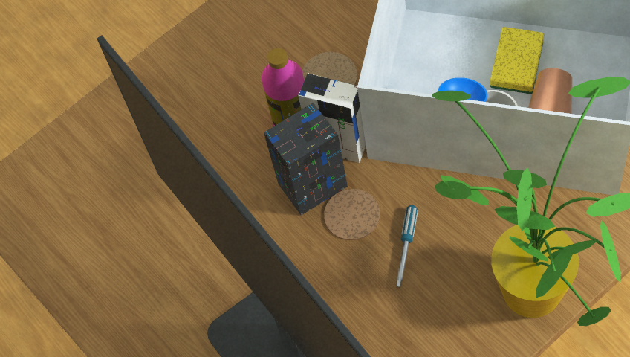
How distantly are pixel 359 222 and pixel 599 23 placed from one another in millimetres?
523

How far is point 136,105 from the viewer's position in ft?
5.677

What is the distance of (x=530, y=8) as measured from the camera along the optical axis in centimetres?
217.7

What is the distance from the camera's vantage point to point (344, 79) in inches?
86.80

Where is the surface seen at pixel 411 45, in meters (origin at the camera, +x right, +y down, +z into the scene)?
(0.164, -0.224, 2.223)

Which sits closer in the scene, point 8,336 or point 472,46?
point 472,46

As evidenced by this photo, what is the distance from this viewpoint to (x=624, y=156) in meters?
1.945

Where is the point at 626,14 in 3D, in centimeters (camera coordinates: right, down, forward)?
(50.4, -26.5, 213.2)

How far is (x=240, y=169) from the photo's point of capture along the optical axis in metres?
2.151

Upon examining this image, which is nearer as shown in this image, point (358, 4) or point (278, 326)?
point (278, 326)

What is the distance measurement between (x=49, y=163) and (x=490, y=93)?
2.418 ft

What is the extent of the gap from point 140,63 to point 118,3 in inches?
34.21

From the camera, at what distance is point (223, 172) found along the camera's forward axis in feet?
7.058

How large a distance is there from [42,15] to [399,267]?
4.662ft

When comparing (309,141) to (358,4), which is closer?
(309,141)

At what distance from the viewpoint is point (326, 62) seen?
222.4cm

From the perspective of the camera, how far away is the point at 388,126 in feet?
6.646
